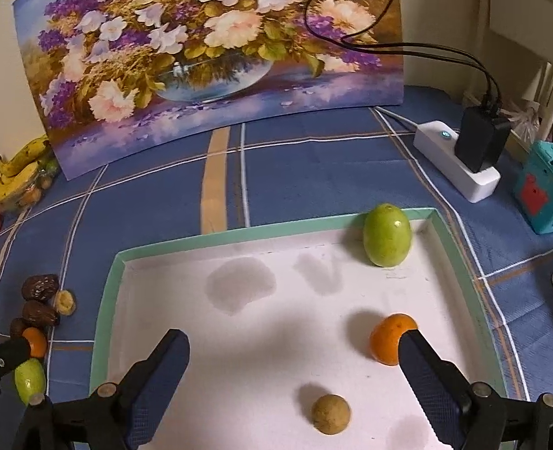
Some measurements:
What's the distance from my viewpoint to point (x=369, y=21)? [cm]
29.9 centimeters
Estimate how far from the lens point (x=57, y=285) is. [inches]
9.7 inches
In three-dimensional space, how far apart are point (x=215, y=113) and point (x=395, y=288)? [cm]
33.0 centimeters
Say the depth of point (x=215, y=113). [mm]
374 millimeters
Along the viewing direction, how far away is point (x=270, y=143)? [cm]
33.9 centimeters
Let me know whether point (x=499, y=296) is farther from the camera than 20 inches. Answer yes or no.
no
